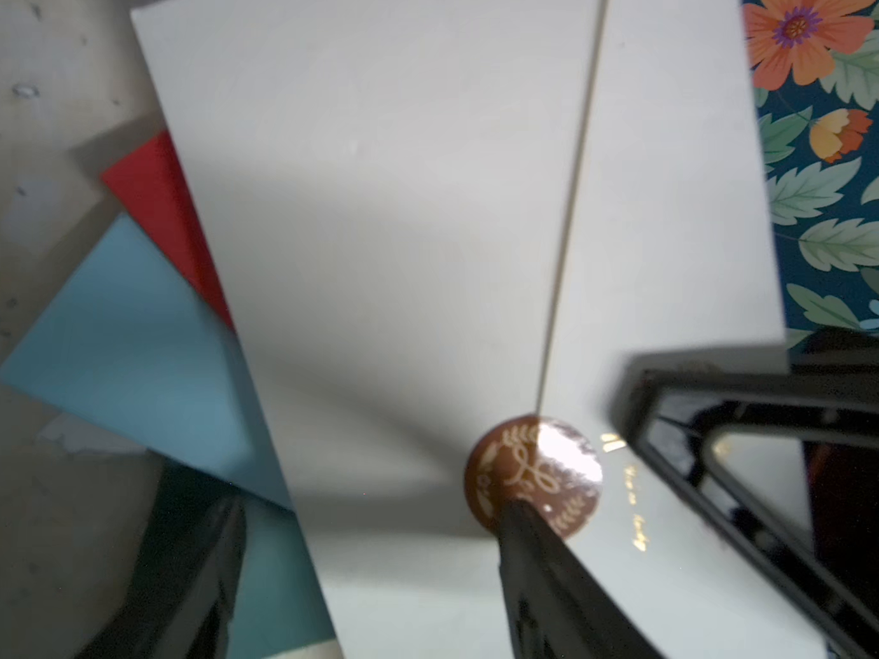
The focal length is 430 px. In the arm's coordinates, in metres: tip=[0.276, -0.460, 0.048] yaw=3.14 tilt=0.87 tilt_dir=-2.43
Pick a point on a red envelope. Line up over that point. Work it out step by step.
Red envelope: pixel (145, 180)
Going straight down, the gripper lands at: (371, 515)
Offset right in the image ≈ -0.044 m
Offset up in the image ≈ 0.069 m
Image right, in the arm's axes = (cos(yaw), sin(yaw)) = (cos(3.14), sin(3.14)) = (-1.000, 0.002)
Image up, in the arm's axes = (-sin(yaw), cos(yaw)) = (-0.002, -1.000)
Move = offset right · image right + offset up · image up = -0.044 · (-1.000, 0.002) + 0.069 · (-0.002, -1.000) = (0.044, -0.069) m
Target = tip + move = (0.276, -0.460) + (0.044, -0.069) = (0.320, -0.529) m
Length of the move = √(0.044² + (-0.069)²) = 0.082 m
Lined up to begin with (within 0.02 m)? 0.082 ≥ 0.02, so no
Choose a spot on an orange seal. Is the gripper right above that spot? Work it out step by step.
Orange seal: pixel (532, 461)
Going straight down, the gripper lands at: (371, 515)
Offset right in the image ≈ 0.025 m
Offset up in the image ≈ 0.012 m
Image right, in the arm's axes = (cos(yaw), sin(yaw)) = (cos(3.14), sin(3.14)) = (-1.000, 0.002)
Image up, in the arm's axes = (-sin(yaw), cos(yaw)) = (-0.002, -1.000)
Move = offset right · image right + offset up · image up = 0.025 · (-1.000, 0.002) + 0.012 · (-0.002, -1.000) = (-0.025, -0.012) m
Target = tip + move = (0.276, -0.460) + (-0.025, -0.012) = (0.251, -0.472) m
Length of the move = √((-0.025)² + (-0.012)²) = 0.028 m
Lined up (within 0.02 m)? 0.028 ≥ 0.02, so no
